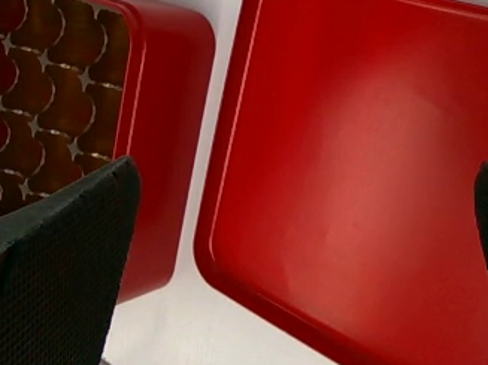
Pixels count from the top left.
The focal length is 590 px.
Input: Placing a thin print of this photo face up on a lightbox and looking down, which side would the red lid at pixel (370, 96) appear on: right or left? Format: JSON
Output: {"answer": "right"}
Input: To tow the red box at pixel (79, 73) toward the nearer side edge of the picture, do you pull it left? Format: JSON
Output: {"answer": "yes"}
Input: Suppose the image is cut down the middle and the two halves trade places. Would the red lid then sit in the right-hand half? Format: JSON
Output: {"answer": "no"}
